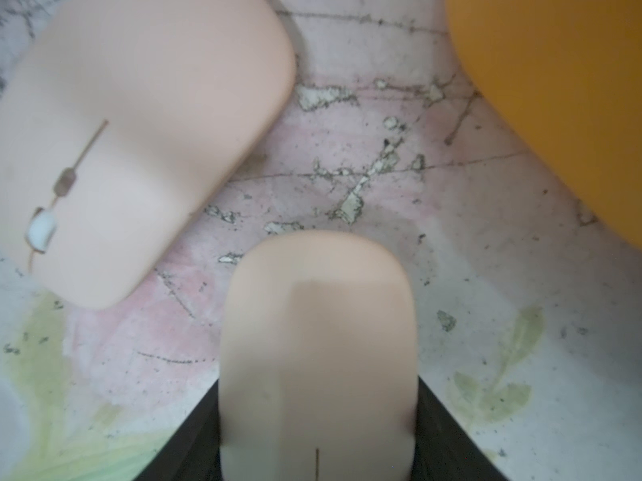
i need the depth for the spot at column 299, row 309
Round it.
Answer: around 7 centimeters
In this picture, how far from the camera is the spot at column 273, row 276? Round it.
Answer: around 7 centimeters
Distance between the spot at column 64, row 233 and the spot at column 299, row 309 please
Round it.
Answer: around 7 centimeters
